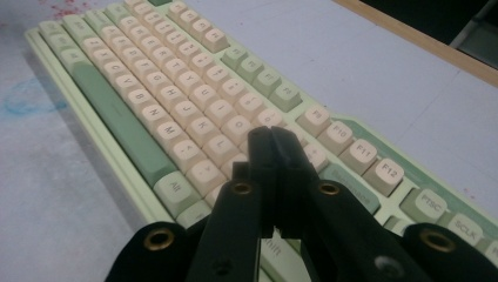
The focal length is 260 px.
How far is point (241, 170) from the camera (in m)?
0.088
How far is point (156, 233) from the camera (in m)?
0.060
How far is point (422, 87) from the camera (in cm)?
27.8
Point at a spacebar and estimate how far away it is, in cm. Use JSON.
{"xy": [153, 162], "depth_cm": 14.8}
